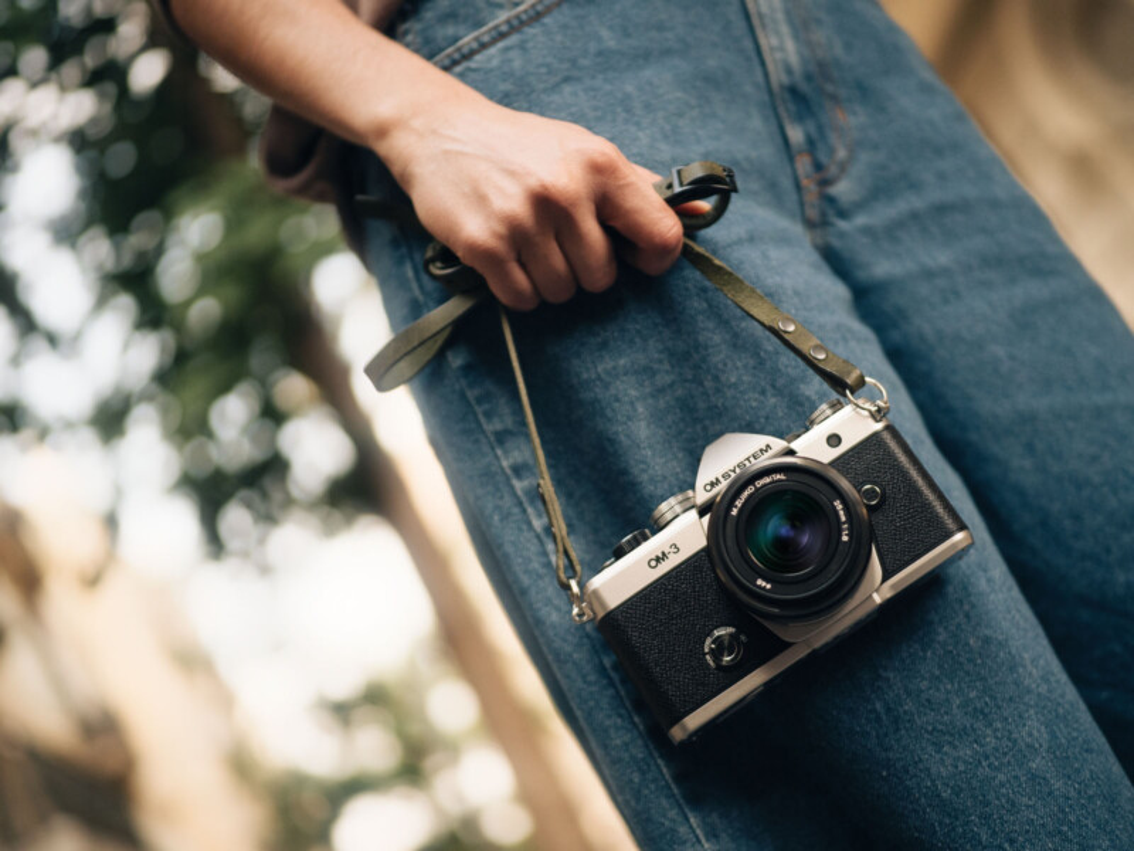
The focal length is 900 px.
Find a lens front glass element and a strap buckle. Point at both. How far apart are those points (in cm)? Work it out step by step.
Lens front glass element: pixel (788, 532), depth ≈ 34.0 cm
Strap buckle: pixel (699, 190), depth ≈ 34.1 cm
Offset across the image ≈ 13.3 cm
Depth offset = 34.1 - 34.0 = 0.1 cm
Distance = √(offset across the image² + depth offset²) = √(13.3² + 0.1²) = 13.3 cm
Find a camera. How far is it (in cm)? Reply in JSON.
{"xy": [768, 560], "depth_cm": 33.6}
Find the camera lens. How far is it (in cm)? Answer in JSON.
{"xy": [790, 538], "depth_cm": 34.0}
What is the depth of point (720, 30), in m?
0.398
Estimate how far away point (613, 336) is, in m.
0.352
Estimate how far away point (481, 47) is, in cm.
37.0
